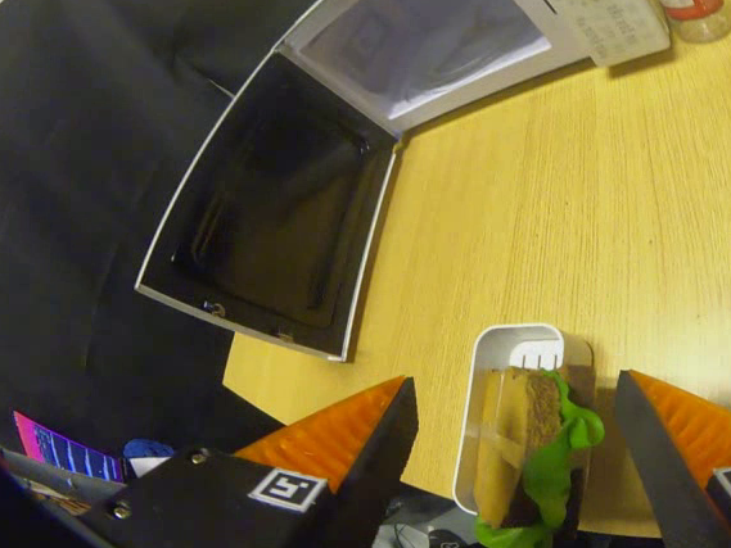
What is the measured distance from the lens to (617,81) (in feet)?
0.977

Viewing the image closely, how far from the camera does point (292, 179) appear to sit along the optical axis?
0.468 meters

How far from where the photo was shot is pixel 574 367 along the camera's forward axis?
0.754ft

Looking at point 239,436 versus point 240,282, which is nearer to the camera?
point 240,282

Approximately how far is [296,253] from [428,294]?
154 millimetres

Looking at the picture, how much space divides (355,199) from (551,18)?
0.328 metres

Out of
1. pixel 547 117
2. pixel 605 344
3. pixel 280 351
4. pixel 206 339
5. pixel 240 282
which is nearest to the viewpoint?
pixel 605 344

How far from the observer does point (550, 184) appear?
326 mm

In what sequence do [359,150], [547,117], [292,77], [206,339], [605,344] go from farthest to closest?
[206,339], [359,150], [292,77], [547,117], [605,344]

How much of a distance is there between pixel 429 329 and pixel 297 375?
290 millimetres

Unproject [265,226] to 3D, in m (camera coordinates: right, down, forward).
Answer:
(-0.109, -0.053, 0.442)

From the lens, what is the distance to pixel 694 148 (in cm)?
21.8

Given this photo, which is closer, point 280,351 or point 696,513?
point 696,513

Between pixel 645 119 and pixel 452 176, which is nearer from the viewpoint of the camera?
pixel 645 119

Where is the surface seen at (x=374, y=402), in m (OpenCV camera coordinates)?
(0.000, 0.048, 0.134)

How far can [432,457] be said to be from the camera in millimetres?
347

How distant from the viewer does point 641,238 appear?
0.240 m

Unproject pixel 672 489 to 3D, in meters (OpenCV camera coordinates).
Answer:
(0.064, 0.064, 0.068)

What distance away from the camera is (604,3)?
0.228 m

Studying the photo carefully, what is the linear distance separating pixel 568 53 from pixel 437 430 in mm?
433

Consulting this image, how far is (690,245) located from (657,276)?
3.3cm

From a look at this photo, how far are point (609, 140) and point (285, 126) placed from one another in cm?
35.6

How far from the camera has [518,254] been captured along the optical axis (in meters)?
0.333
